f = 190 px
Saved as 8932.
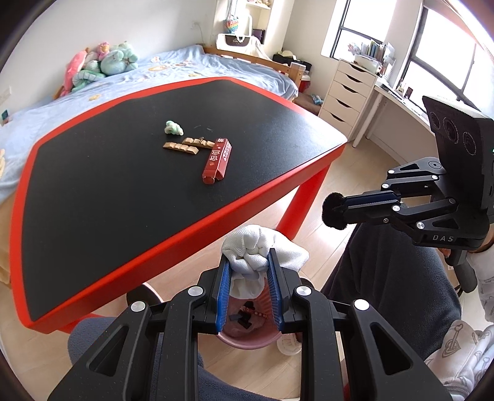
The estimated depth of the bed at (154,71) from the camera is 82.0cm.
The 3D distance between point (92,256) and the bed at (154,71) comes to 118.4cm.
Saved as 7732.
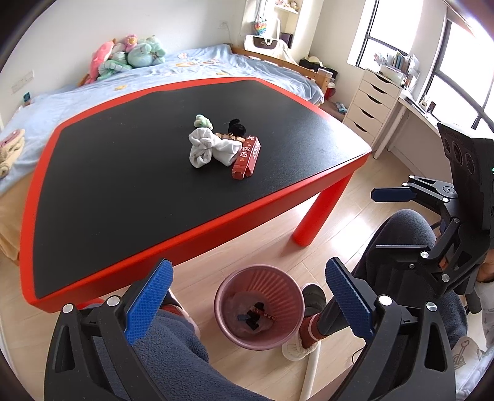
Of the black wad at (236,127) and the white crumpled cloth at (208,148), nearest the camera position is the white crumpled cloth.
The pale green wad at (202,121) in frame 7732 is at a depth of 29.0cm.
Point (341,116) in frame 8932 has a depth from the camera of 131.9cm.
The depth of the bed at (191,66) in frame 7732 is 88.6cm.
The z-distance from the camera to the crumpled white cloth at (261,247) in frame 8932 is 11.1cm.
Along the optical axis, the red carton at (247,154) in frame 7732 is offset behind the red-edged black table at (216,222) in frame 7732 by 5.4cm.
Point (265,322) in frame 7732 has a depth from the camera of 51.3cm.
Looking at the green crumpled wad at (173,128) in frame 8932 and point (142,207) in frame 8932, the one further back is the green crumpled wad at (173,128) in frame 8932.
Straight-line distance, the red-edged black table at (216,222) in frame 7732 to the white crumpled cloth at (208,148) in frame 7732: 9.9cm.
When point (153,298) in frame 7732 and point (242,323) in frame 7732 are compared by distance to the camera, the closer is point (153,298) in frame 7732.
